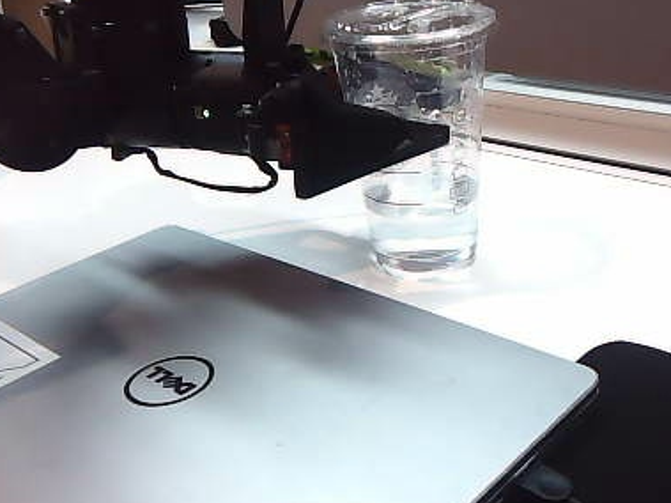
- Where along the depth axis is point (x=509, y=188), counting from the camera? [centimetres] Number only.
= 59.6
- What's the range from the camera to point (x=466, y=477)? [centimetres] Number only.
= 28.9
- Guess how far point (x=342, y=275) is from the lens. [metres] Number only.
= 0.500
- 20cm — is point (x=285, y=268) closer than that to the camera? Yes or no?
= No
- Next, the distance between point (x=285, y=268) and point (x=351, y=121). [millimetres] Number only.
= 99
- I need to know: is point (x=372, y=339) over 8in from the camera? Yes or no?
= Yes
